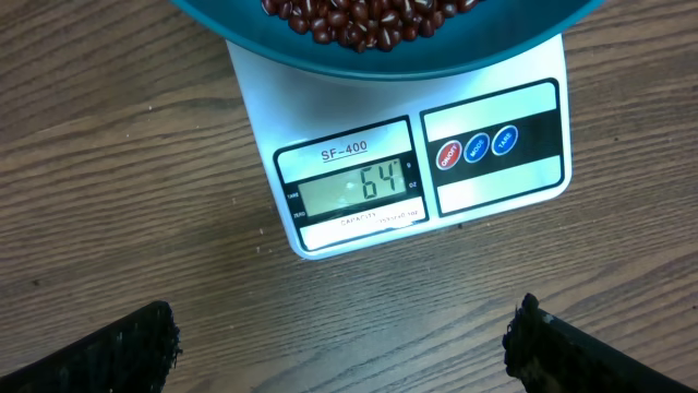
Which one, up or down in the camera frame, makes the tool point straight at the white scale @ [398, 158]?
up
State the gripper-frame displacement from the fingertips to the display @ [374, 181]. No need to be exact. Write numbers in words.
right by one centimetre / up by zero centimetres / forward by nine centimetres
I need to center on the white scale @ [398, 158]. Shift left or right?
right
